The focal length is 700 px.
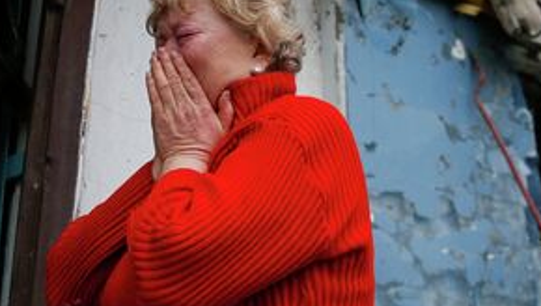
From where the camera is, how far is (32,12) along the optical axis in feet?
7.84

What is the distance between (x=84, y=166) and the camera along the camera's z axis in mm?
2220

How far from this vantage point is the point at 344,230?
126cm

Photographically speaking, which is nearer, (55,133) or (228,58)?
(228,58)

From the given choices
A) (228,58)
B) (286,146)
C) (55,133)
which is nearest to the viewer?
(286,146)

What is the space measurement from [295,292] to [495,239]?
3.78 metres

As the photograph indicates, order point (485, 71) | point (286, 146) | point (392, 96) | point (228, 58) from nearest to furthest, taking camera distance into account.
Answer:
point (286, 146) < point (228, 58) < point (392, 96) < point (485, 71)

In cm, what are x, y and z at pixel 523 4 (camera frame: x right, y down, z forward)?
(179, -106, 510)

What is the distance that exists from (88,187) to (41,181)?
23 centimetres

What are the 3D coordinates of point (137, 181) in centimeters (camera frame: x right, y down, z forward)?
(-28, 6, 146)

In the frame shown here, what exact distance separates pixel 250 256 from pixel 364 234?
29cm

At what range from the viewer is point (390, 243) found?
4041mm

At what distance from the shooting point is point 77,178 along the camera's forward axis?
82.9 inches

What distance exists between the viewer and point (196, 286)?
1.08 meters

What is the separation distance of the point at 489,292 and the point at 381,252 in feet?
3.26

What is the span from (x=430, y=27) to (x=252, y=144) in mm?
3796

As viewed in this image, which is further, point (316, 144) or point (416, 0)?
point (416, 0)

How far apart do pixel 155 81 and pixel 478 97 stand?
396cm

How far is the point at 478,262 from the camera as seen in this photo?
4540 millimetres

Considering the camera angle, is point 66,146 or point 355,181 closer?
point 355,181

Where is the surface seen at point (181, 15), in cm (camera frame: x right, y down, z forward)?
(-19, -29, 149)

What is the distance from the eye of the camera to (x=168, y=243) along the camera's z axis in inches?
42.4

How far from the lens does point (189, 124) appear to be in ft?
4.29
